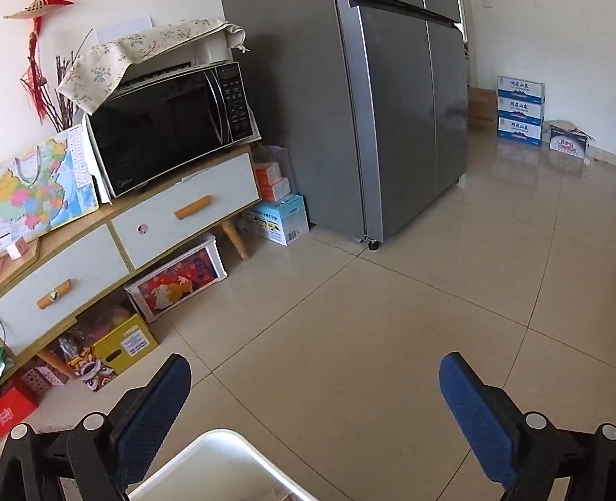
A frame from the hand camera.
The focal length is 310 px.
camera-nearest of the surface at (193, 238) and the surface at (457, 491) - the surface at (457, 491)
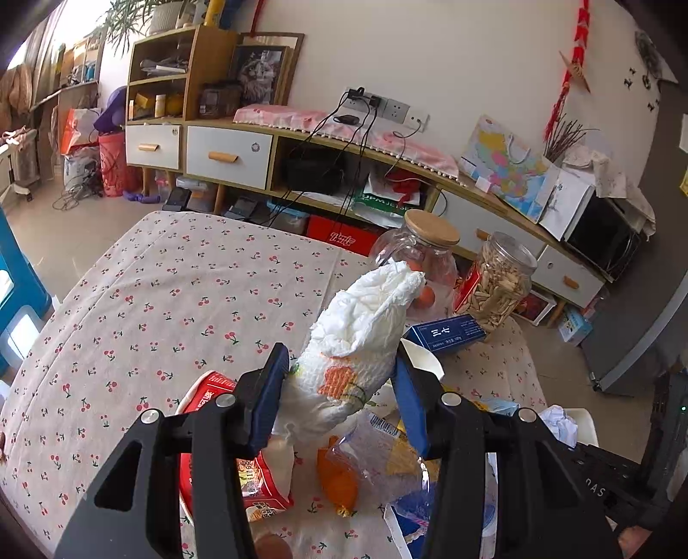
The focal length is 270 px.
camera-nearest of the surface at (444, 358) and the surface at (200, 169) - the surface at (444, 358)
